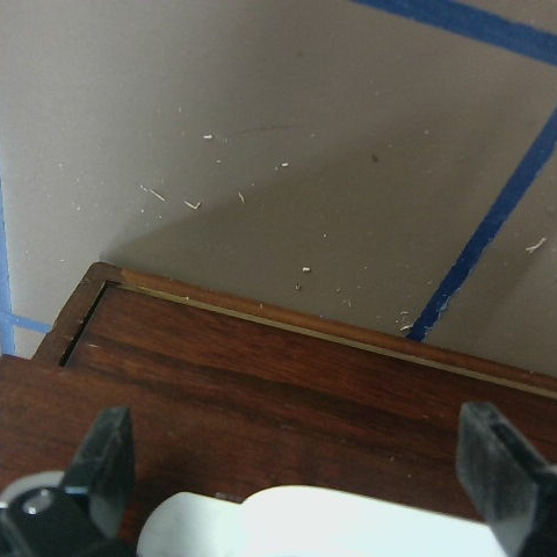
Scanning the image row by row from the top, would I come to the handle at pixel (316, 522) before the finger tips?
No.

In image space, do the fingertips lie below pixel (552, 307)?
Yes.

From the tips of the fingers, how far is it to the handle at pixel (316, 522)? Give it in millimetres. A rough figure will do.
It's 59 millimetres.

